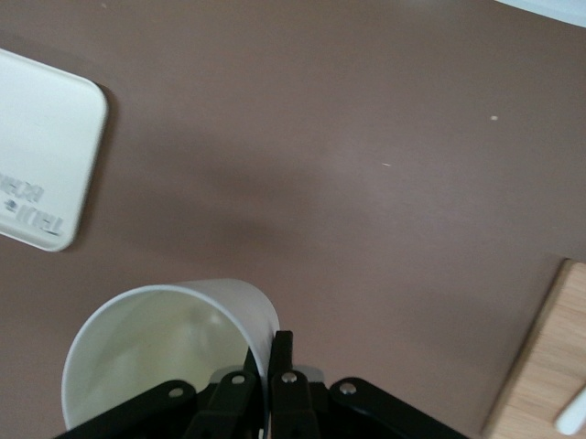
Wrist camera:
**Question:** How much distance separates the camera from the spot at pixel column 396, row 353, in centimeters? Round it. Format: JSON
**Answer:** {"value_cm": 43}

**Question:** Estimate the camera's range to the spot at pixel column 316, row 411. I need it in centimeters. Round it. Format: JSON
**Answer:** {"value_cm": 10}

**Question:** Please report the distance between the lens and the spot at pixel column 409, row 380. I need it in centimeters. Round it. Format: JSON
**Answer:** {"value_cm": 43}

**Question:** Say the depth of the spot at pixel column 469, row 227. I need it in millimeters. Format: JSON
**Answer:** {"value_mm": 403}

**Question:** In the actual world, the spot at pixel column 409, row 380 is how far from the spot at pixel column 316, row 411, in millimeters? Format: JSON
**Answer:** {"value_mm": 378}

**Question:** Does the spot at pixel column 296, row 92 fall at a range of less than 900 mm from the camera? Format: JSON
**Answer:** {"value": true}

